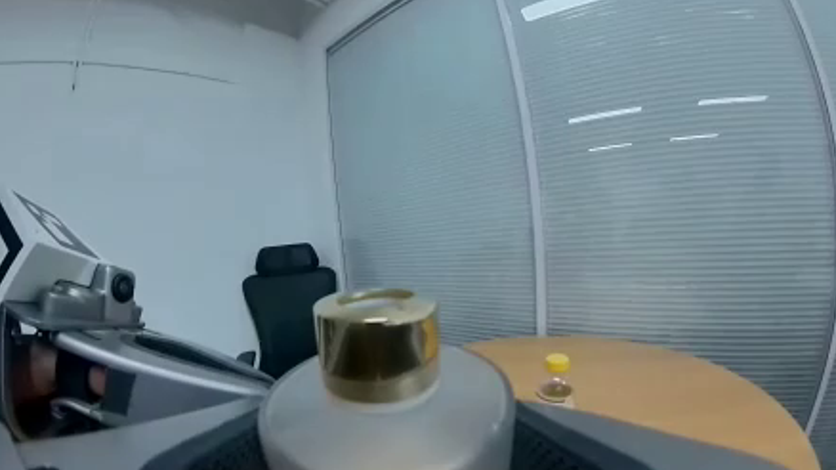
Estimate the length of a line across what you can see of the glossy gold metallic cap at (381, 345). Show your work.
Physical size ≈ 2.8 cm
Edges: (319, 351), (438, 341)
Apparent size = sqrt((438 - 319)^2 + (351 - 341)^2) = 119 px
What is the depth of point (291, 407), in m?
0.07
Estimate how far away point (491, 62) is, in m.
1.00
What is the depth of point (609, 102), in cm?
76.2
